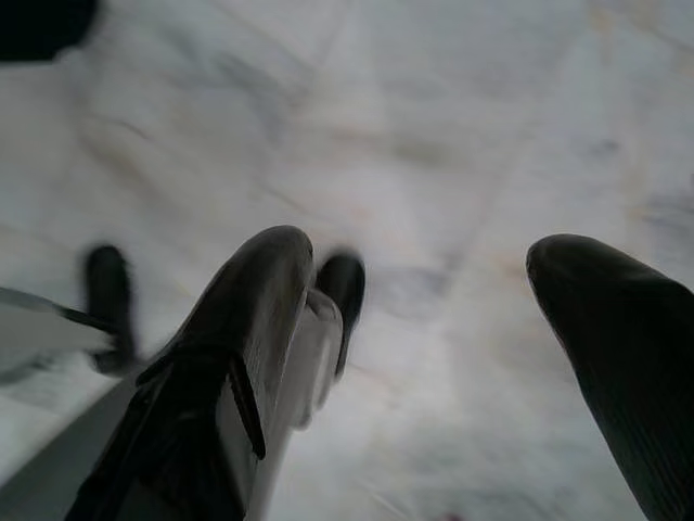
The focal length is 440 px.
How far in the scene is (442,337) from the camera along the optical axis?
2.092 feet

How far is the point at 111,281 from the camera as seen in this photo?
612 millimetres

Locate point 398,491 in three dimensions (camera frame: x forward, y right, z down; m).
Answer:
(0.662, 0.078, 0.353)

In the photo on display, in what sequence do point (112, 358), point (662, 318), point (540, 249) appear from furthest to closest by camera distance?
point (112, 358)
point (540, 249)
point (662, 318)

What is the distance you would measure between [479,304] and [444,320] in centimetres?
5.6

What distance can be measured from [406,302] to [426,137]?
233 mm

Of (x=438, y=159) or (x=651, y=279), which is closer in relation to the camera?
(x=651, y=279)

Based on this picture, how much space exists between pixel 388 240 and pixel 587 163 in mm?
297

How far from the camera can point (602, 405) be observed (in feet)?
0.250

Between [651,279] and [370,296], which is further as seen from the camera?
[370,296]

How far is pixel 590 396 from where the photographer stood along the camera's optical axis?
0.263 feet

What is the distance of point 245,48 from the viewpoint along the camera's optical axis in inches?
23.67

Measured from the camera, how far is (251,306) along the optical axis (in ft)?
0.232

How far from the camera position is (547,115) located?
1.986ft

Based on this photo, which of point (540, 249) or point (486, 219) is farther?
point (486, 219)

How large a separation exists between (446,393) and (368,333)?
0.146 m

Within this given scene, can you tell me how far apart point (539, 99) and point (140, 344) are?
66.8cm

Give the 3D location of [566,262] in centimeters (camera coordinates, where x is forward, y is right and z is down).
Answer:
(9.0, 4.5, 0.1)

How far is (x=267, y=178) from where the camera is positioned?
0.617 m

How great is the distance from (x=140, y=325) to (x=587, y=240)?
2.176ft

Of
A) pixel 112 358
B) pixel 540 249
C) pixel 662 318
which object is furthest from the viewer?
pixel 112 358

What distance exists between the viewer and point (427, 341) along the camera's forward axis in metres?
0.638

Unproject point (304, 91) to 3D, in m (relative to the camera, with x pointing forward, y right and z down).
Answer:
(0.605, -0.059, -0.227)
